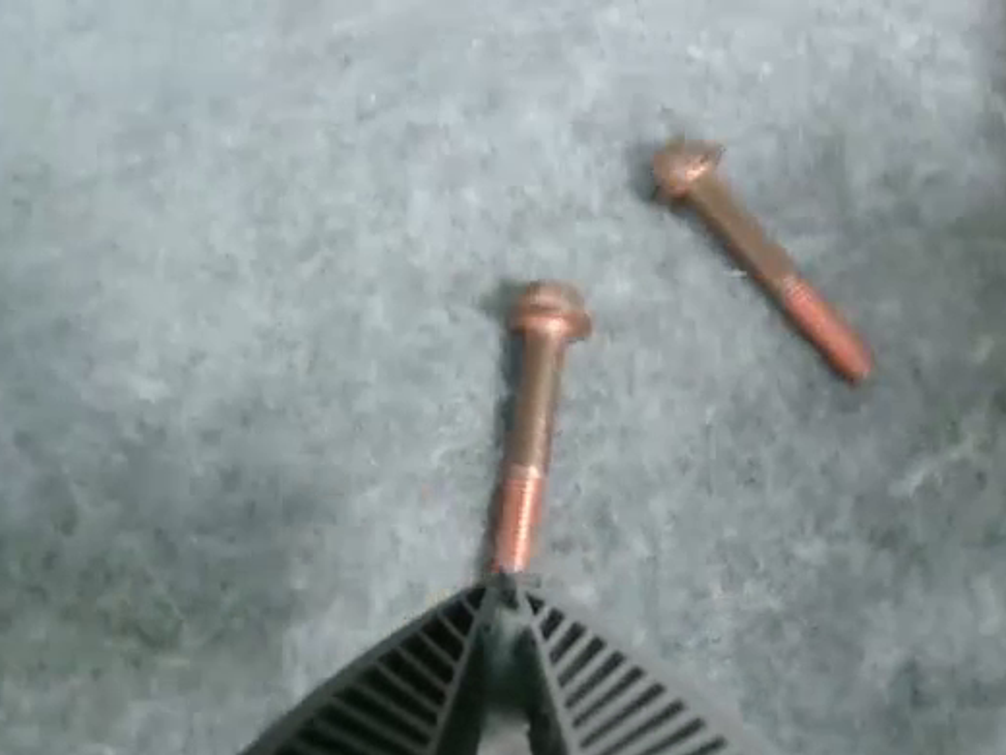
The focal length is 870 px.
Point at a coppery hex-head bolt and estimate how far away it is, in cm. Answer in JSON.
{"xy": [550, 318], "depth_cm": 20.6}
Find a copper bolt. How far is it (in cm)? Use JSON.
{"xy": [683, 165], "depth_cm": 22.0}
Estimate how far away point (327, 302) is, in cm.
21.7
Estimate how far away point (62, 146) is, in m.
0.227
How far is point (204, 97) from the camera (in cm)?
23.5
